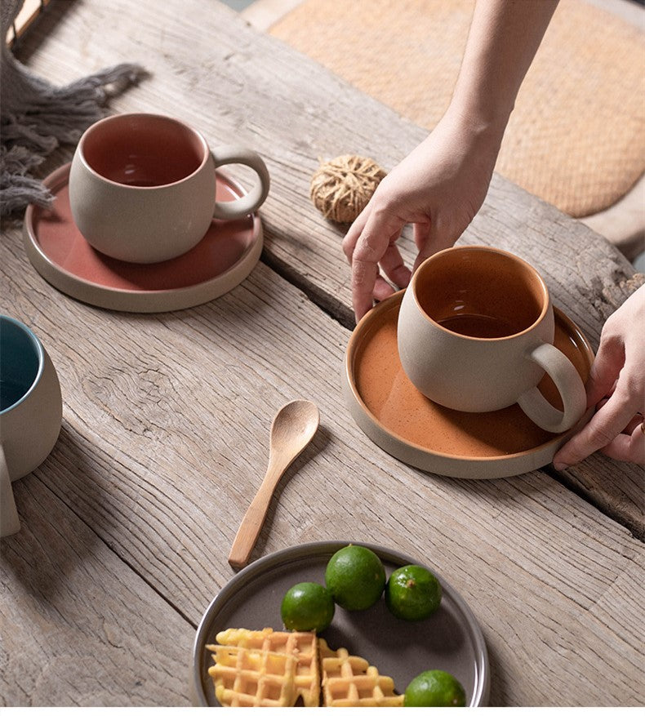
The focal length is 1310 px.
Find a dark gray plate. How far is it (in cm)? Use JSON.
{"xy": [347, 628], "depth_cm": 71.7}
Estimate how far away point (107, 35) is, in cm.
109.0
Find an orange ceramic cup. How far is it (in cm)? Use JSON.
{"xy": [486, 337], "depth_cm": 82.2}
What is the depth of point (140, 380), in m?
0.834
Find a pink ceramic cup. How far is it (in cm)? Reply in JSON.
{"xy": [153, 187], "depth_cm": 86.8}
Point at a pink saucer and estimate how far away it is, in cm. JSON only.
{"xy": [139, 278], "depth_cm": 88.4}
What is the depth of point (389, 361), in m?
0.840
